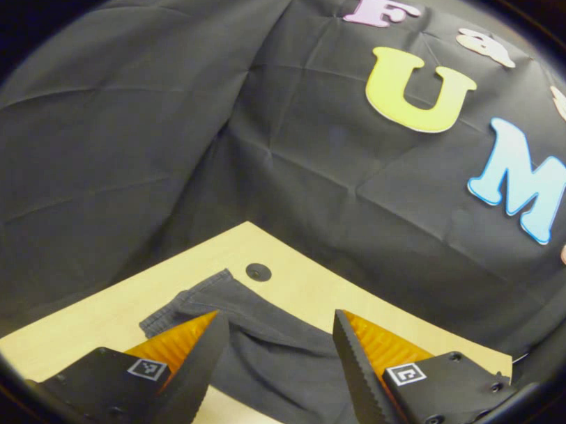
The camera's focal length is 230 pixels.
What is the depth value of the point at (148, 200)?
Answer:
36.9 inches
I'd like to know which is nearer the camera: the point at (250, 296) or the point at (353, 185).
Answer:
The point at (250, 296)
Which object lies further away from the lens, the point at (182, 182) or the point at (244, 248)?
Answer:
The point at (182, 182)
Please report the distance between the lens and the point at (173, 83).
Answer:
27.5 inches
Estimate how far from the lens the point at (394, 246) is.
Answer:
26.0 inches
